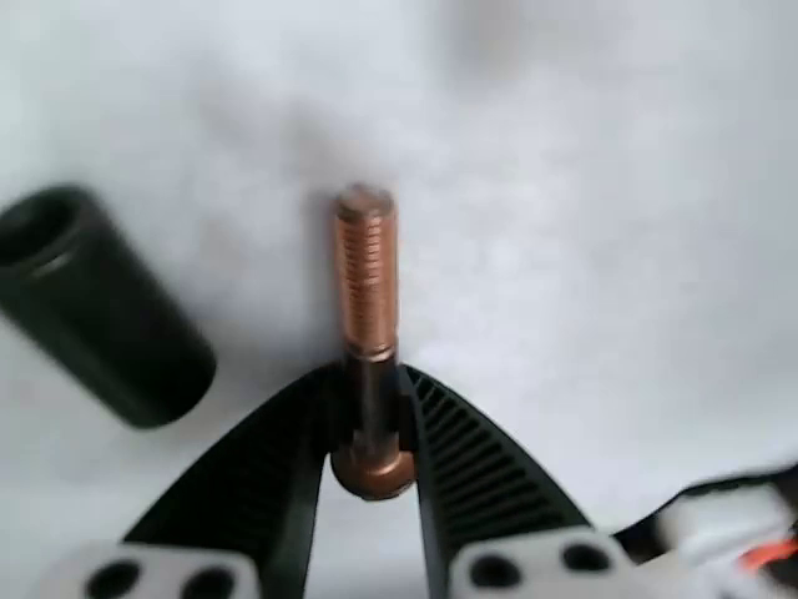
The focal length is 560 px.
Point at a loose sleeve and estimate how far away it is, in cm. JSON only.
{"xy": [101, 307], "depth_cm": 7.8}
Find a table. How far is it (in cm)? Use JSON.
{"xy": [599, 186], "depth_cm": 9.9}
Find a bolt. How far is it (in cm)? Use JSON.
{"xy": [365, 268], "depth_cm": 9.4}
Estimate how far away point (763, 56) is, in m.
0.088
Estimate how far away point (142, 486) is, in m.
0.127
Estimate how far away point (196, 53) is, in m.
0.069
